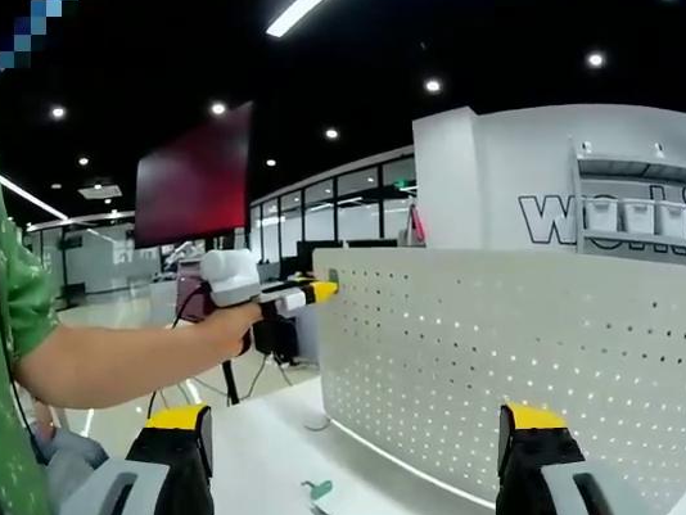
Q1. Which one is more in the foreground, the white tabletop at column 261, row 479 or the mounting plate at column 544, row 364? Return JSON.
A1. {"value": "mounting plate"}

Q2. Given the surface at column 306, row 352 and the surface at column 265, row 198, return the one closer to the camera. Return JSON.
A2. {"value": "surface at column 306, row 352"}

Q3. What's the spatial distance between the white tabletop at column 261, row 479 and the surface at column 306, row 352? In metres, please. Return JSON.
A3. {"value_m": 2.31}

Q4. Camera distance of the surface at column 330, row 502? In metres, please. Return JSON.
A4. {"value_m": 0.28}

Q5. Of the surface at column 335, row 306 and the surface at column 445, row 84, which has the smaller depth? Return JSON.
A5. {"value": "surface at column 335, row 306"}

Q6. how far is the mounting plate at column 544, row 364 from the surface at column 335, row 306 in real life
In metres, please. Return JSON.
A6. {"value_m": 0.34}

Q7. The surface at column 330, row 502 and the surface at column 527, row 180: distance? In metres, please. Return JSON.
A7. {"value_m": 2.80}

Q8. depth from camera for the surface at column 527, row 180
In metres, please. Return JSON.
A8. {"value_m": 2.11}

